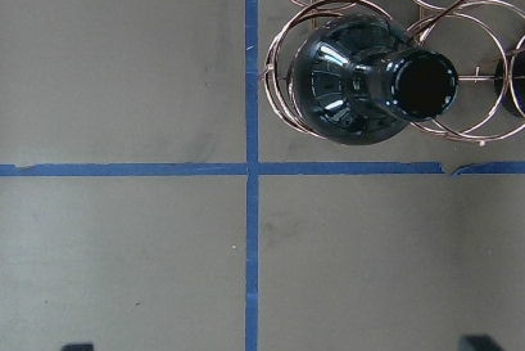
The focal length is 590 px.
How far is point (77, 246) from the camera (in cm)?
48.0
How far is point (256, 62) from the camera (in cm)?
47.4
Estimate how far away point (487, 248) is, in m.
0.485
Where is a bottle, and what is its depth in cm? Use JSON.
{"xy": [361, 81], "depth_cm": 27.6}
